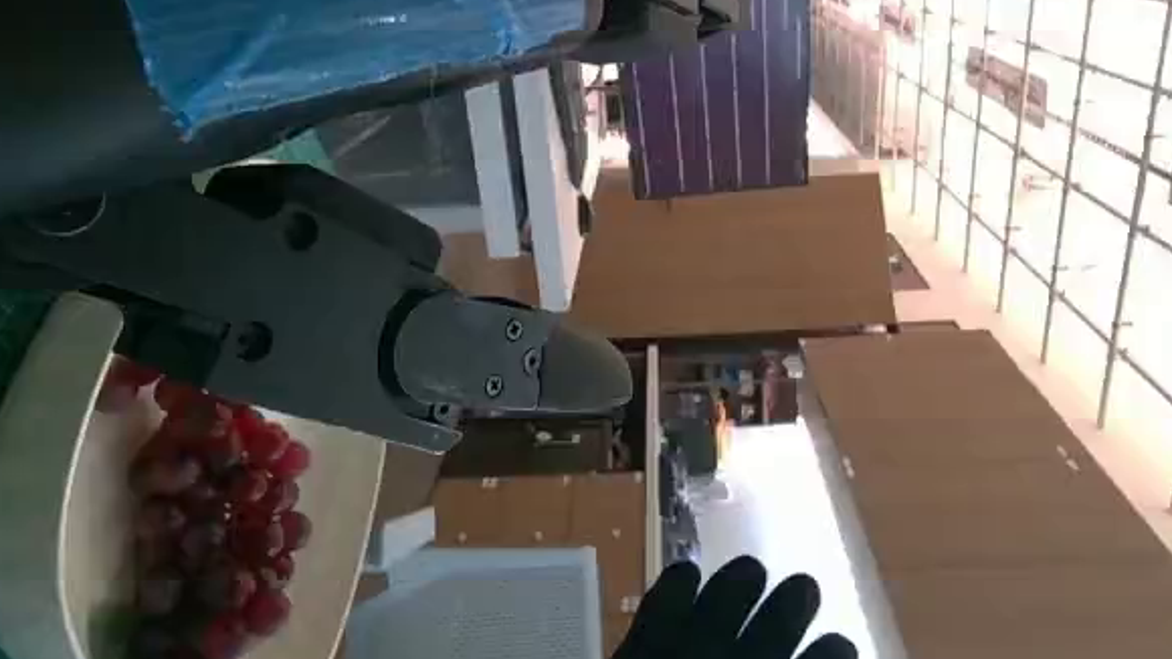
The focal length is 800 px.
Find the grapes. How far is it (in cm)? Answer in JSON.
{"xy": [211, 516], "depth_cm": 32.8}
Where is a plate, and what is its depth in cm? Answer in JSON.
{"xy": [27, 550], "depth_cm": 22.8}
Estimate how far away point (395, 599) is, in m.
1.097
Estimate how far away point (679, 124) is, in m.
1.498
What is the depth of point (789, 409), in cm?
323.1
